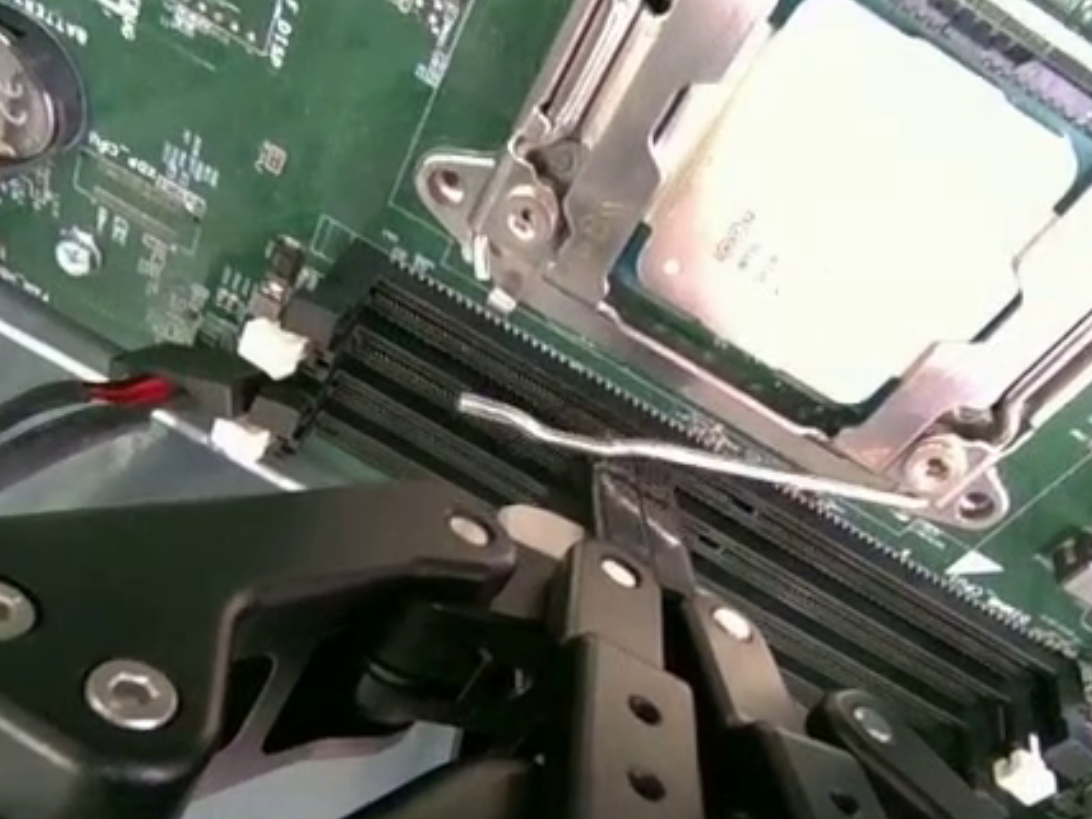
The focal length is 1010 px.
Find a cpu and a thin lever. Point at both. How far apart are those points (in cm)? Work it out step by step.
Cpu: pixel (878, 197), depth ≈ 12.2 cm
Thin lever: pixel (687, 452), depth ≈ 16.1 cm
Difference across the image ≈ 3.2 cm
Depth difference = 16.1 − 12.2 = 3.9 cm
Distance = √(difference across the image² + depth difference²) = √(3.2² + 3.9²) = 5.0 cm
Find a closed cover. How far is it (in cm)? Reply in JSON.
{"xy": [560, 146], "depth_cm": 13.2}
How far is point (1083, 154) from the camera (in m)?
0.115
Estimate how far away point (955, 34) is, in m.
0.113
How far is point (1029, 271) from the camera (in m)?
0.124
